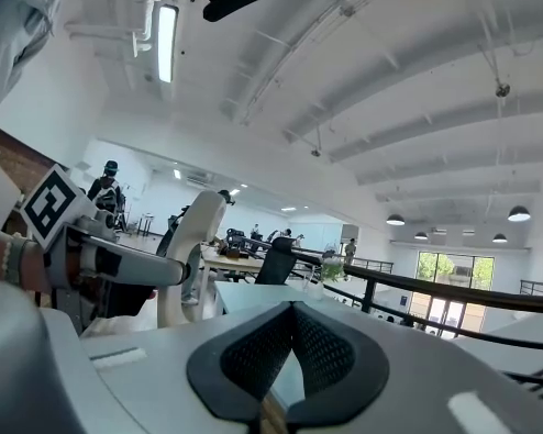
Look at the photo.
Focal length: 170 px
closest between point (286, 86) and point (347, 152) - point (286, 86)
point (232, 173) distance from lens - 3.7 m
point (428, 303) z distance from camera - 4.5 m
